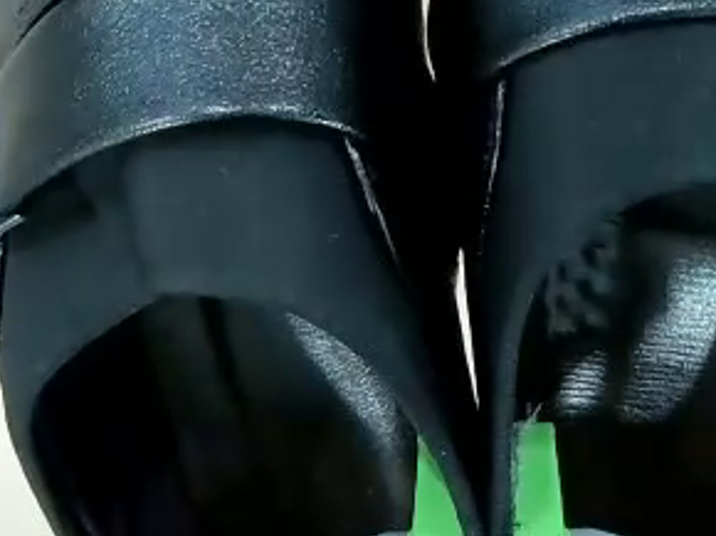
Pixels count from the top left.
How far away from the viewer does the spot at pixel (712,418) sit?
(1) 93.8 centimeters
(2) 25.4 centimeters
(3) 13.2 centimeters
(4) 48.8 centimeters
3

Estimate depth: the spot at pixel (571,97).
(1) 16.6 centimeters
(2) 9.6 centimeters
2

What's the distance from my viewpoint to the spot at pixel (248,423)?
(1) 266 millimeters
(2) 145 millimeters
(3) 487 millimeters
2

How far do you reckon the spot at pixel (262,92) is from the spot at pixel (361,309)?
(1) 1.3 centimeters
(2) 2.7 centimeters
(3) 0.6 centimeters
2

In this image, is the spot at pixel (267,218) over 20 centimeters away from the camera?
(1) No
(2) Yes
1

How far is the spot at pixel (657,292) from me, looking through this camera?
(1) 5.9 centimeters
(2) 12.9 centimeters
2

